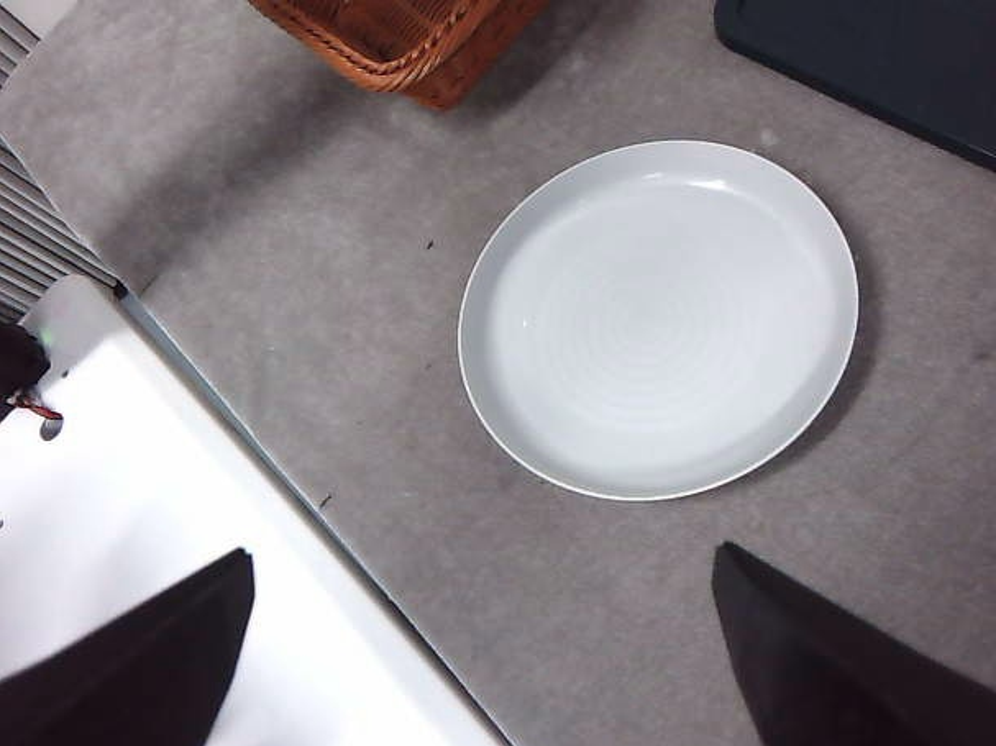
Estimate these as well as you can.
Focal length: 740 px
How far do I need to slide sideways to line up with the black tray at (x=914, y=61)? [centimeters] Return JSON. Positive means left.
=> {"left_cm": -20.6}
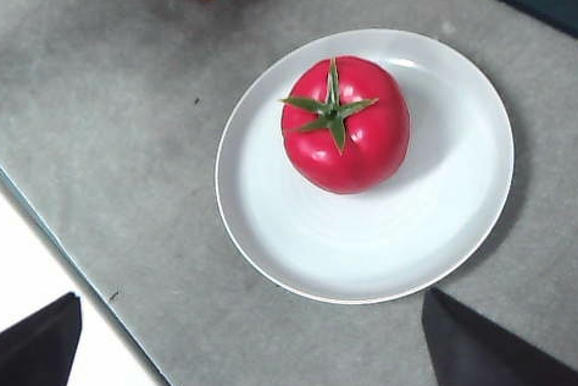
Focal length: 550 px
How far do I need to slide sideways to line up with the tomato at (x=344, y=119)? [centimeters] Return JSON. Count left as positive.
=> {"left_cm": -5.0}
